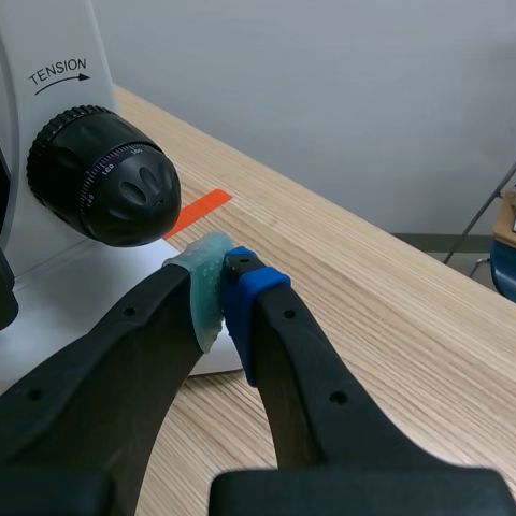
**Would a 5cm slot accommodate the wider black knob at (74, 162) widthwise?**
no

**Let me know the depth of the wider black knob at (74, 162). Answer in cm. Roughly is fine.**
18

